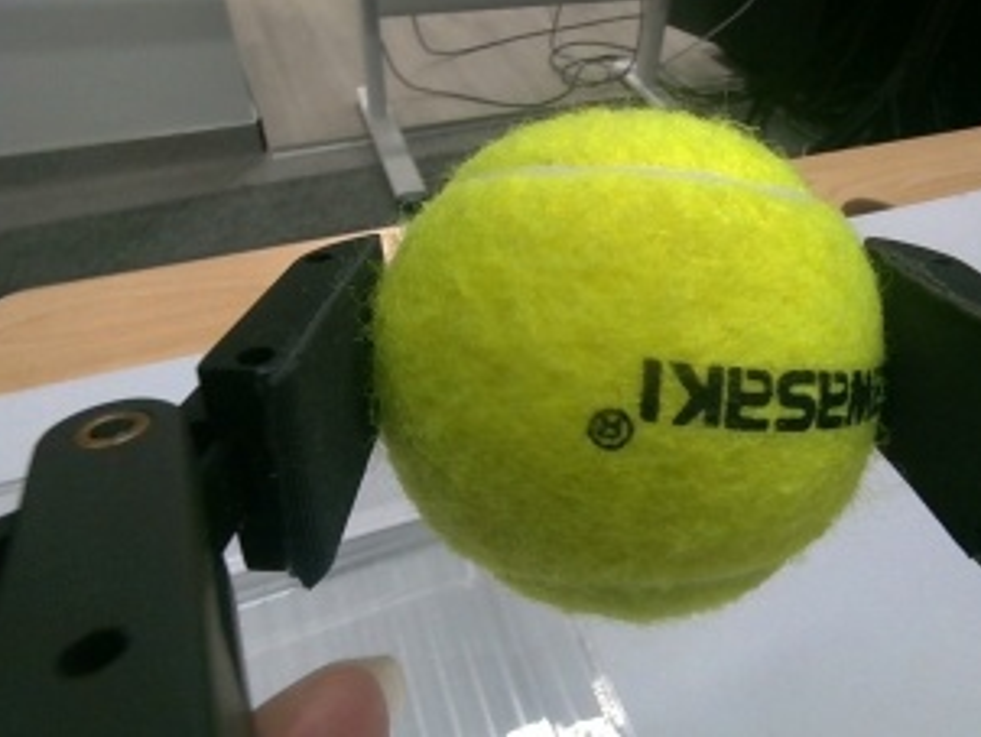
Quick check: width of the tennis ball, in mm?
67mm.
How far does the tennis ball lie from the point of view of this shot, in mm?
80mm.
